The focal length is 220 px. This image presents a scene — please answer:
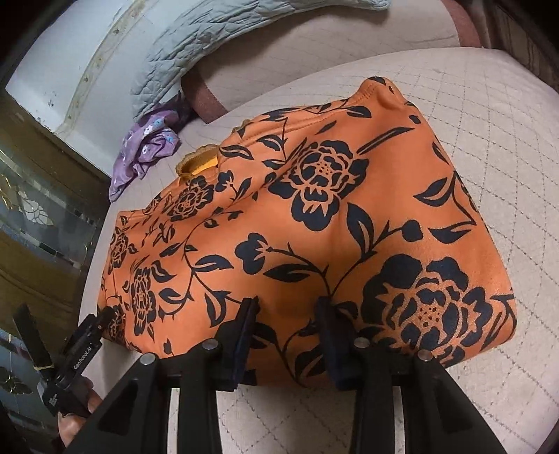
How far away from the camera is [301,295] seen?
120mm

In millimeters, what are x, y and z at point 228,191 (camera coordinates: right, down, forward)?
(-54, -54, 205)

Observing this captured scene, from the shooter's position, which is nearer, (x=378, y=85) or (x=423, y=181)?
(x=423, y=181)

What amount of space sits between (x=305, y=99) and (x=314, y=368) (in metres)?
0.335

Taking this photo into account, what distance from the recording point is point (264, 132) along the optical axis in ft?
0.609

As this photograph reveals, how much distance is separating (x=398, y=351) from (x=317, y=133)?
172mm

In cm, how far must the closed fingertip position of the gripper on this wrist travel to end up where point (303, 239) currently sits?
4.2

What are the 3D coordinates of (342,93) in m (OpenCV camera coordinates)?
(0.082, -0.211, 0.232)

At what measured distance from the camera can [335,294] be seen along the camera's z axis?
0.363 feet

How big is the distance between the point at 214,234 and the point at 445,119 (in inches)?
9.79

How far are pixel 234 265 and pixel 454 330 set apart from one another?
13.6cm

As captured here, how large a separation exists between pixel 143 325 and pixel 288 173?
0.195m

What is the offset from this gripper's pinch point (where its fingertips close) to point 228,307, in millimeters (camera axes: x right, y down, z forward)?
(-37, 5, 6)

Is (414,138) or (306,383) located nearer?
(306,383)

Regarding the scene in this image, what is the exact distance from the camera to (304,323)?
0.358 ft

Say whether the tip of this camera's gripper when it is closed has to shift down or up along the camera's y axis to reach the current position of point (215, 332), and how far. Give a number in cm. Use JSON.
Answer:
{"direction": "down", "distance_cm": 2.4}

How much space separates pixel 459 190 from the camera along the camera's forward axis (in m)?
0.091

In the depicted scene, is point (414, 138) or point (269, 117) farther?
point (269, 117)

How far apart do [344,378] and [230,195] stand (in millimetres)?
186

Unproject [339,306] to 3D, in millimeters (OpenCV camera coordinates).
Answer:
(29, 32, 106)

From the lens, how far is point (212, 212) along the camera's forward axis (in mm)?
205

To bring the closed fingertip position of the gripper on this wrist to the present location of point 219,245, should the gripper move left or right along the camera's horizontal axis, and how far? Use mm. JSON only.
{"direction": "left", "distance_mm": 46}

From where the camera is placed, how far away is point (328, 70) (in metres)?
0.304

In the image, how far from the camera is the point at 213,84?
0.380 m

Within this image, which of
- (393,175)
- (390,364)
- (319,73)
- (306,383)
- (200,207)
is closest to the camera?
(390,364)

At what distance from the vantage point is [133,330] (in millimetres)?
176

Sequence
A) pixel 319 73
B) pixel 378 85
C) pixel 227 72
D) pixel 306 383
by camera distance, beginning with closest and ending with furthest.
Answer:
1. pixel 306 383
2. pixel 378 85
3. pixel 319 73
4. pixel 227 72
